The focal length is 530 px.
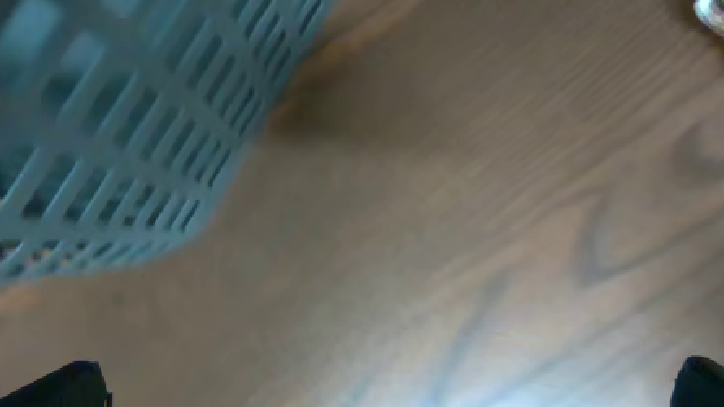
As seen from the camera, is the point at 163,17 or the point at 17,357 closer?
the point at 163,17

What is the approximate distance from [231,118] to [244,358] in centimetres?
16.2

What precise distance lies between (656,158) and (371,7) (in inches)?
8.64

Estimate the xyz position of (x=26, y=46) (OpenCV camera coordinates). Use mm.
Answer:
(-87, -41, 135)

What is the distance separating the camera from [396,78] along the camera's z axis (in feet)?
1.218

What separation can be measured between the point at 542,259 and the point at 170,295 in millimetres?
251

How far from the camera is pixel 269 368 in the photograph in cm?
34.8

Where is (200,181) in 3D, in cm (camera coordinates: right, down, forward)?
(-9.2, -1.3, 30.2)

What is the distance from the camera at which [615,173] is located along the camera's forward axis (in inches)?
13.67

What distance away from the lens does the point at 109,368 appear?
357 millimetres

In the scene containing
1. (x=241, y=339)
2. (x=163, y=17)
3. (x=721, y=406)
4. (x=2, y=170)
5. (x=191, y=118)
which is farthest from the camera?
(x=241, y=339)

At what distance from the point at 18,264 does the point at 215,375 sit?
0.187 meters

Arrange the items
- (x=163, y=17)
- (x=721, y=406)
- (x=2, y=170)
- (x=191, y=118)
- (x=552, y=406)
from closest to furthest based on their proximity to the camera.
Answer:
(x=721, y=406) → (x=2, y=170) → (x=163, y=17) → (x=191, y=118) → (x=552, y=406)

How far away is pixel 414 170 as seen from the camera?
36.0cm

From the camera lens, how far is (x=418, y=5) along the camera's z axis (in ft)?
1.241

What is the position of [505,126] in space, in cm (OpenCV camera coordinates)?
(9.7, -5.2, 35.9)

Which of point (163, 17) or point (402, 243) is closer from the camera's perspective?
point (163, 17)

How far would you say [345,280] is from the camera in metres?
0.352

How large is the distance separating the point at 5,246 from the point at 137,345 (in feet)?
0.676

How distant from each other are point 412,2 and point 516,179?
147 millimetres

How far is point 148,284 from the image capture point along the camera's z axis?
0.364m

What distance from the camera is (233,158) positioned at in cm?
33.4
